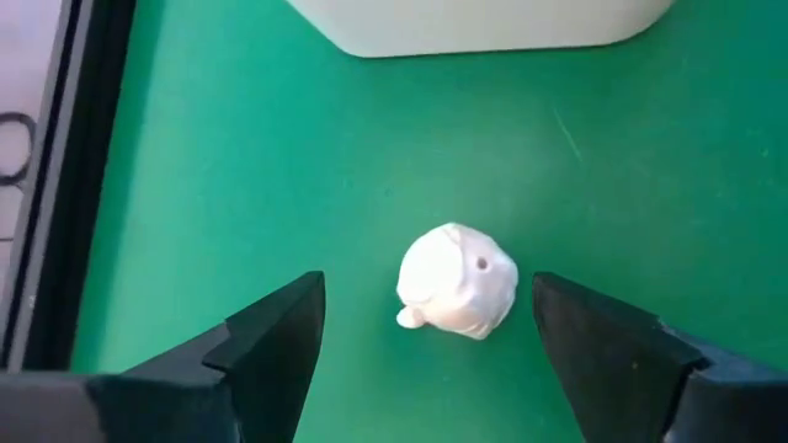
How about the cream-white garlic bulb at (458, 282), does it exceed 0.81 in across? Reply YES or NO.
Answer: YES
